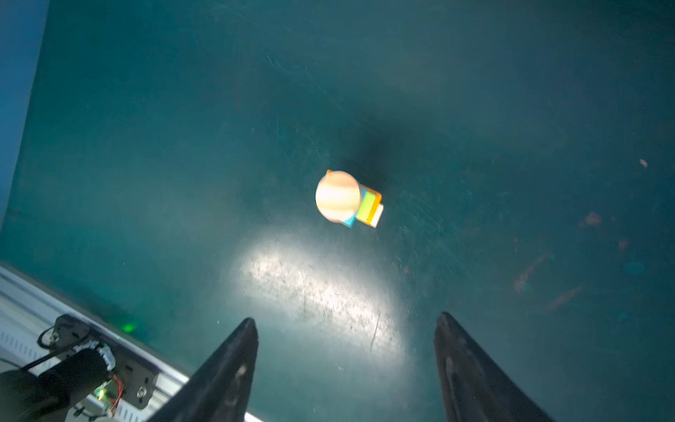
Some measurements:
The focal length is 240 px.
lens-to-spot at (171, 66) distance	34.7 centimetres.
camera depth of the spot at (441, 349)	8.9 centimetres.
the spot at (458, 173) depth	29.6 centimetres.
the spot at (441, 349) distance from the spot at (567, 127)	31.8 centimetres.
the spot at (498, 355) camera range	30.1 centimetres.
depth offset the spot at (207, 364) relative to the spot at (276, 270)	-27.2 centimetres.
